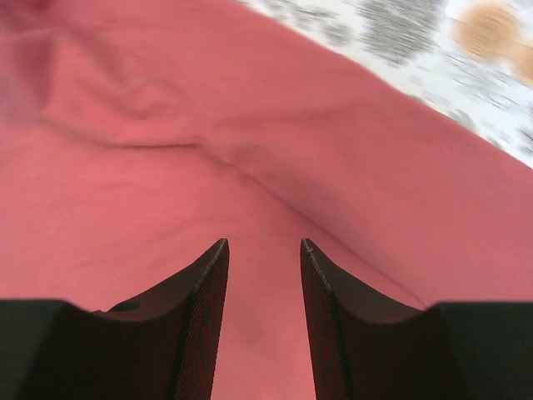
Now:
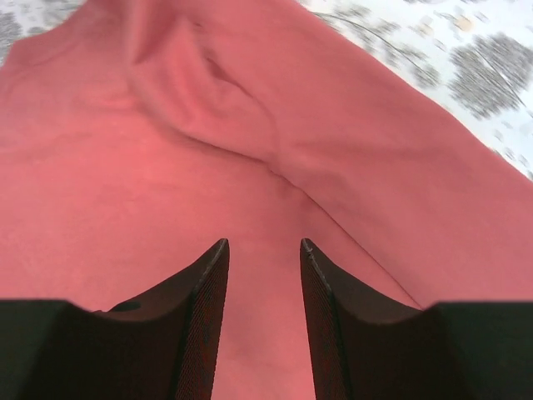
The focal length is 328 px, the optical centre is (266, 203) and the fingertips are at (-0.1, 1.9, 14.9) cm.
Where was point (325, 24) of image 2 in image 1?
[233, 0]
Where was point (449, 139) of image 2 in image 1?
[367, 92]
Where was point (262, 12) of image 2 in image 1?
out of view
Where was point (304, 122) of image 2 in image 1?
[227, 100]
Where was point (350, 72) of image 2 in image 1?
[263, 43]
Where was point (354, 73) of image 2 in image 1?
[267, 43]
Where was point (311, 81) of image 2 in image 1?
[228, 58]
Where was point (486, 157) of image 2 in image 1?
[408, 105]
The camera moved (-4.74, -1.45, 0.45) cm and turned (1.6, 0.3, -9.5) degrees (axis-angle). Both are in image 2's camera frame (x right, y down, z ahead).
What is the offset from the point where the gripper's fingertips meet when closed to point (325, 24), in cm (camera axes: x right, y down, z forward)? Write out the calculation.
Match in image 1: (233, 0)
Lens distortion: small
With the camera's turn undone = (233, 0) rotated by (-1.6, -0.3, 9.5) degrees = (264, 10)
Disparity in x = 264 - 325 = -61 px
Pixels from centre = 264 - 266 = -2 px
Depth = (focal length · move right - pixels from centre · move ahead) / disparity = (328 · (-4.74) - (-2) · 0.45) / (-61) = (-1554.72 - (-0.9)) / (-61) = -1553.82 / (-61) = 25.5 cm
Right of the camera = (x - centre x) · depth / focal length = (325 - 266) · 25.5 / 328 = 4.6 cm
Down from the camera = (y - centre y) · depth / focal length = (24 - 203) · 25.5 / 328 = -13.9 cm
From the fingertips = (right, down, depth) - fingertips = (4.6, -13.9, 25.5) - (-0.1, 1.9, 14.9) = (4.7, -15.8, 10.6) cm
Between the fingers? no
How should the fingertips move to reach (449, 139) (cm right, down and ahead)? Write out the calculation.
Match in image 1: (367, 92)
Lens distortion: small
With the camera's turn undone = (367, 92) rotated by (-1.6, -0.3, 9.5) degrees = (380, 120)
Disparity in x = 380 - 449 = -69 px
Pixels from centre = 380 - 266 = 114 px
Depth = (focal length · move right - pixels from centre · move ahead) / disparity = (328 · (-4.74) - 114 · 0.45) / (-69) = (-1554.72 - 51.3) / (-69) = -1606.02 / (-69) = 23.3 cm
Right of the camera = (x - centre x) · depth / focal length = (449 - 266) · 23.3 / 328 = 13.0 cm
Down from the camera = (y - centre y) · depth / focal length = (139 - 203) · 23.3 / 328 = -4.5 cm
From the fingertips = (right, down, depth) - fingertips = (13.0, -4.5, 23.3) - (-0.1, 1.9, 14.9) = (13.1, -6.4, 8.4) cm
Between the fingers? no
